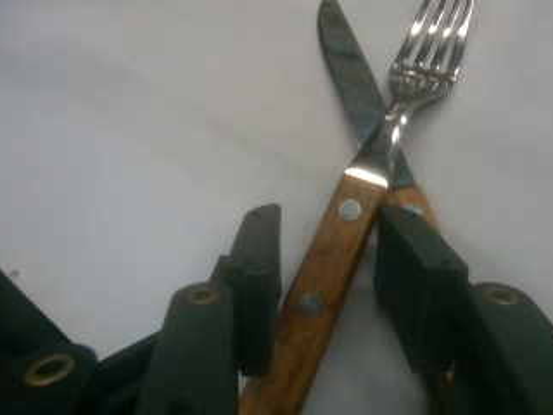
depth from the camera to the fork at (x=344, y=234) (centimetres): 8.9
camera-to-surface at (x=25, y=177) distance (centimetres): 14.4
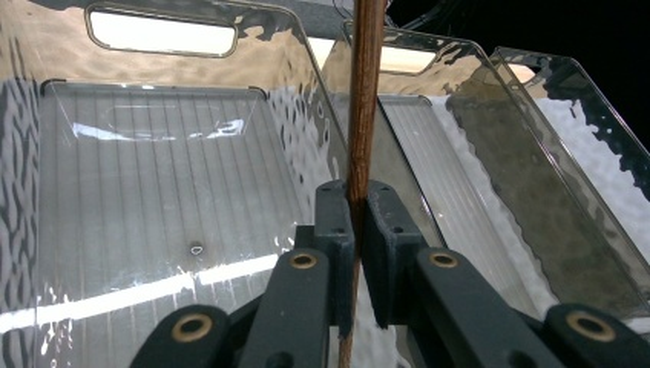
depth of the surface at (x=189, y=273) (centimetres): 19.0
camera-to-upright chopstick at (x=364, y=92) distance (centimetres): 8.2
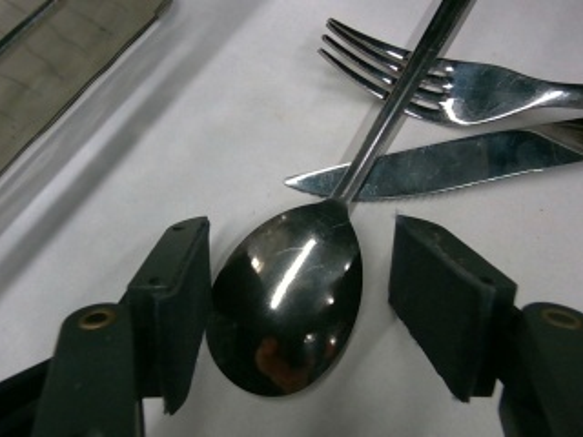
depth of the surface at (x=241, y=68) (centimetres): 12.9
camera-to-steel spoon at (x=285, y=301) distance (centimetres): 10.1
